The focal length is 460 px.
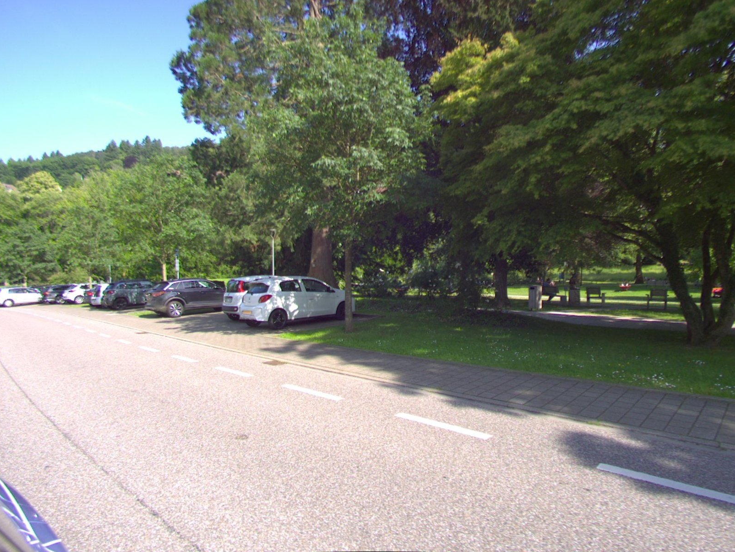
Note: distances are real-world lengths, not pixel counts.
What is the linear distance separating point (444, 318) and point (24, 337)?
1273 cm

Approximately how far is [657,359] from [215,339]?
391 inches

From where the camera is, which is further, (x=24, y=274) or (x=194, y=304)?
(x=24, y=274)

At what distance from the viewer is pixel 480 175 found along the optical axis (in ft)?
32.1

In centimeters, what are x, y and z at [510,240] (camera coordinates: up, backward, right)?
(66, -877, 275)

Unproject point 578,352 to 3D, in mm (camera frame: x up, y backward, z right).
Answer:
(-1316, -8052, 3751)

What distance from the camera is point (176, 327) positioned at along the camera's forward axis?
15509 mm

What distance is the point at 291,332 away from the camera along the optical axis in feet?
41.6

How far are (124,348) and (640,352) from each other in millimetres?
10970

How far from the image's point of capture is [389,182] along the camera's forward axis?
1171 cm

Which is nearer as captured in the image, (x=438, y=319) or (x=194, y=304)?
(x=438, y=319)

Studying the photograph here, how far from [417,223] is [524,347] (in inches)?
176

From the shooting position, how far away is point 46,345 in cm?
1198

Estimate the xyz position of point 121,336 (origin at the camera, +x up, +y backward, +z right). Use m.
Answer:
(-1.73, -13.65, -7.21)

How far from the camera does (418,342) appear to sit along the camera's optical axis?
989 centimetres

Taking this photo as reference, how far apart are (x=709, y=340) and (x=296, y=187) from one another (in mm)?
9321

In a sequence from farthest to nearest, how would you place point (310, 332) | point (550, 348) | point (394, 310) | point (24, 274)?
point (24, 274), point (394, 310), point (310, 332), point (550, 348)

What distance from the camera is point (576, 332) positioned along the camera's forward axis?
37.7 feet

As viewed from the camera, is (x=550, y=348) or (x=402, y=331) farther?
(x=402, y=331)

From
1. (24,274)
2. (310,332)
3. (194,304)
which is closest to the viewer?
(310,332)

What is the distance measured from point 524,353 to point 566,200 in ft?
9.85

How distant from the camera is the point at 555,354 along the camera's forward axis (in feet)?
25.9

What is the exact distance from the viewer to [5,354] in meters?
10.4
